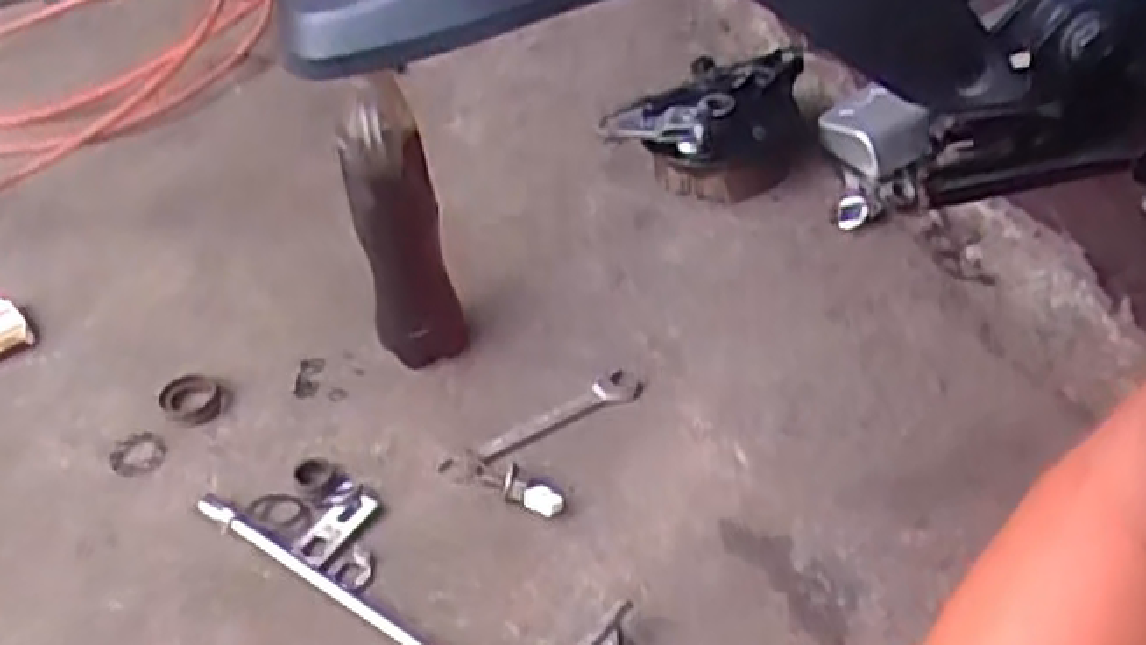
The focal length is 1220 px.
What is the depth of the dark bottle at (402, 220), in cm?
80.6
